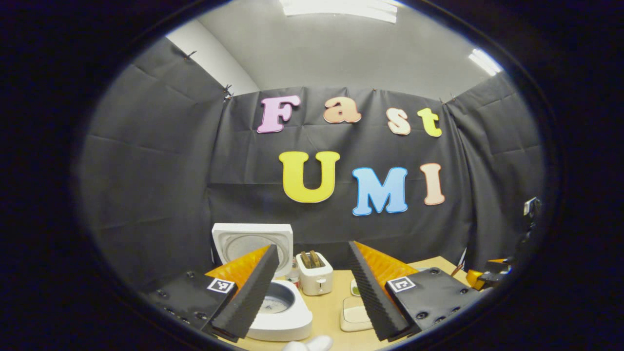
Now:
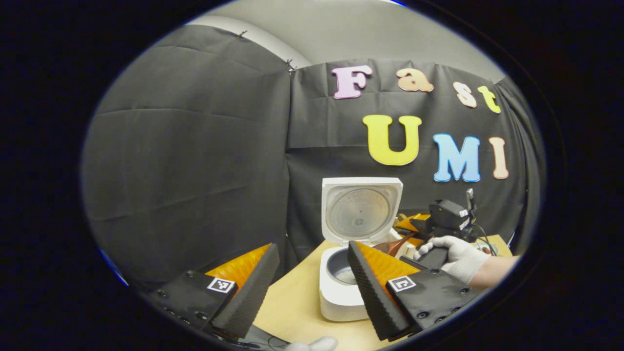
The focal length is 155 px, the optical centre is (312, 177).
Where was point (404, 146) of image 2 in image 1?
[320, 183]
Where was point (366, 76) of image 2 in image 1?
[293, 107]
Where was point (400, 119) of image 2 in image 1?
[318, 155]
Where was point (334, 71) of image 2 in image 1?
[264, 101]
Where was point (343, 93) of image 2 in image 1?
[266, 127]
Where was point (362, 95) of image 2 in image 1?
[284, 129]
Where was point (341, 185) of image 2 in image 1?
[229, 231]
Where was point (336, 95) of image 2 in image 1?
[259, 129]
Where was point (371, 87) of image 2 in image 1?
[295, 120]
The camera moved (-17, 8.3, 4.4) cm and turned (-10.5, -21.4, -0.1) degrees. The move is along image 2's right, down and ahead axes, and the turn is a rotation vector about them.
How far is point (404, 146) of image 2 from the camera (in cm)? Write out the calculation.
Same point in image 1: (320, 183)
Lens distortion: too large to triangulate
Estimated depth ≈ 79.5 cm
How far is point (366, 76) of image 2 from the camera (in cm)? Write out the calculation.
Same point in image 1: (293, 107)
Lens distortion: too large to triangulate
Estimated depth ≈ 86.8 cm
